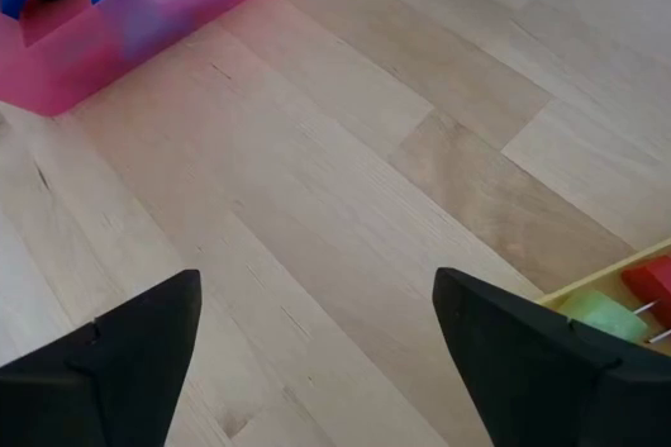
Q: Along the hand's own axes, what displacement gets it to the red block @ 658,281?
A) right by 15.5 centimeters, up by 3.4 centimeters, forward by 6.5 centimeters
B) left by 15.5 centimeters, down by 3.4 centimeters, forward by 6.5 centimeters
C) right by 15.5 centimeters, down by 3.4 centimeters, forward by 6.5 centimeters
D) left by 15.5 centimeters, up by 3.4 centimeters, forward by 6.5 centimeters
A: C
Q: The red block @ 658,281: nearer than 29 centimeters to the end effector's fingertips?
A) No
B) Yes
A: B
